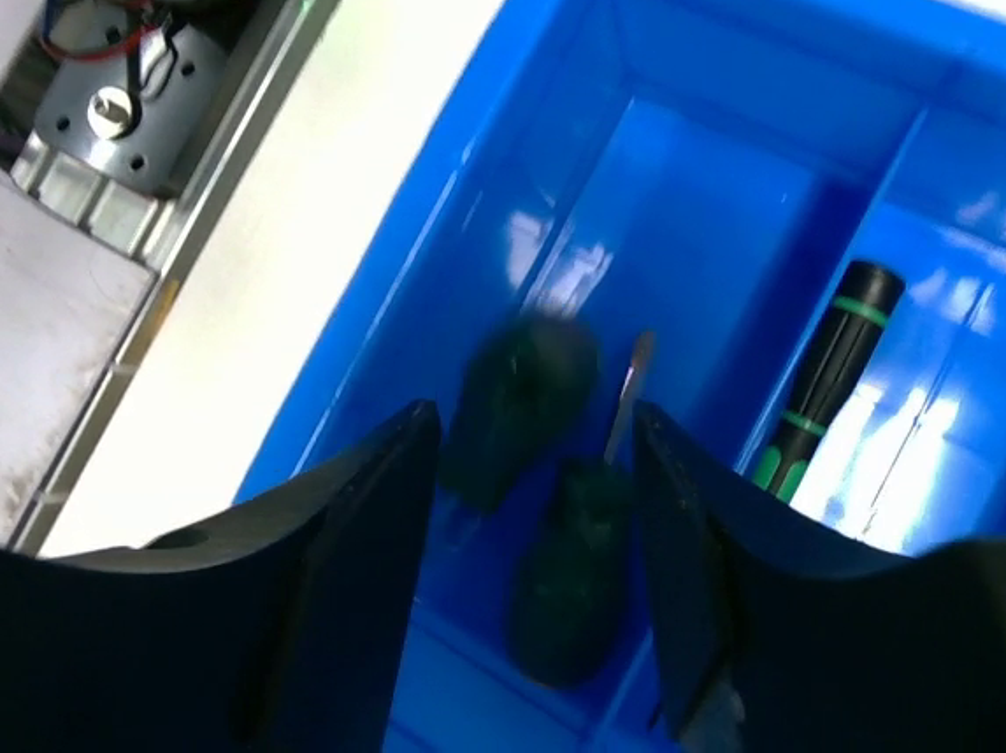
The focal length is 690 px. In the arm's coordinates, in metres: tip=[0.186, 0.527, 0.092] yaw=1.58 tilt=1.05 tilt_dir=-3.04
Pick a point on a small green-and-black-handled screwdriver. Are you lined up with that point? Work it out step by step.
Small green-and-black-handled screwdriver: pixel (840, 348)
Where the gripper would land if lowered straight down: (567, 426)
Error right in the picture ≈ 0.074 m
Error up in the picture ≈ 0.020 m
Picture right, in the arm's axes = (cos(yaw), sin(yaw)) = (cos(1.58), sin(1.58)) = (-0.009, 1.000)
Picture up, in the arm's axes = (-sin(yaw), cos(yaw)) = (-1.000, -0.009)
Move = error right × picture right + error up × picture up = 0.074 × (-0.009, 1.000) + 0.020 × (-1.000, -0.009) = (-0.021, 0.074) m
Goal = tip + move = (0.186, 0.527) + (-0.021, 0.074) = (0.165, 0.601) m
Length of the move = √((-0.021)² + 0.074²) = 0.077 m
Lined up (within 0.02 m)? 0.077 ≥ 0.02, so no
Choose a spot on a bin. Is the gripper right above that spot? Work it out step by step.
Bin: pixel (699, 116)
Where the gripper would land if lowered straight down: (567, 426)
Error right in the picture ≈ 0.040 m
Error up in the picture ≈ 0.096 m
Picture right, in the arm's axes = (cos(yaw), sin(yaw)) = (cos(1.58), sin(1.58)) = (-0.009, 1.000)
Picture up, in the arm's axes = (-sin(yaw), cos(yaw)) = (-1.000, -0.009)
Move = error right × picture right + error up × picture up = 0.040 × (-0.009, 1.000) + 0.096 × (-1.000, -0.009) = (-0.096, 0.039) m
Goal = tip + move = (0.186, 0.527) + (-0.096, 0.039) = (0.090, 0.566) m
Length of the move = √((-0.096)² + 0.039²) = 0.104 m
Lined up (within 0.02 m)? 0.104 ≥ 0.02, so no
